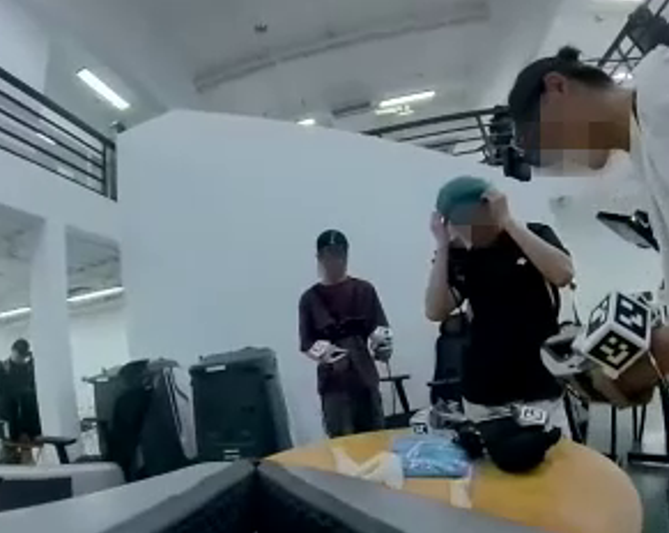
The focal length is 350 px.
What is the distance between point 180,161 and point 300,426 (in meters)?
2.566

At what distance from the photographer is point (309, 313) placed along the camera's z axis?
1864 millimetres

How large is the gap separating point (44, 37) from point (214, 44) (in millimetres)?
2736

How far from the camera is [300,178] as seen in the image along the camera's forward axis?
2.905 m

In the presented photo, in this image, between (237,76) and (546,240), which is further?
(237,76)

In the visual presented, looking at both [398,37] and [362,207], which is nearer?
[362,207]

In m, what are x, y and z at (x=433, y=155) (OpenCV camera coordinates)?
(0.853, -0.943, 2.932)

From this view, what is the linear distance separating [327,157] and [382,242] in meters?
0.877

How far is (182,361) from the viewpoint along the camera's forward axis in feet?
8.482

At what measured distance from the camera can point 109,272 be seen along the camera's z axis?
426.5 centimetres

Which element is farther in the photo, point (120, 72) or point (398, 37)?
point (398, 37)

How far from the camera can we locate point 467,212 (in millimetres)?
1134

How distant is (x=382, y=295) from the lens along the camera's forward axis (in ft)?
8.810

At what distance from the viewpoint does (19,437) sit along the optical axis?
1.935 meters

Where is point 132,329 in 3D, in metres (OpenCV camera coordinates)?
(-1.767, 0.551, 2.679)

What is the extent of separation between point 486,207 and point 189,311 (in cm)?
236.7

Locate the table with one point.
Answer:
[580, 490]

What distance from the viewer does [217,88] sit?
18.827 feet
